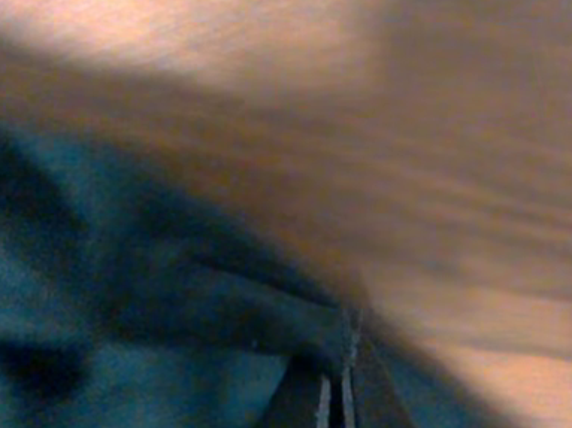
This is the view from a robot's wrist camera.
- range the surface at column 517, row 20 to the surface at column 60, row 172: 4.5 inches.
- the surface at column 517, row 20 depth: 4.5 inches.
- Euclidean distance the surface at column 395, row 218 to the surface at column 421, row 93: 1.2 inches.
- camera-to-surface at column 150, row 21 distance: 4.2 inches.
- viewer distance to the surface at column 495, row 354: 5.0 inches.
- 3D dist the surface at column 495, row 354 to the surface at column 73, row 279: 4.2 inches.
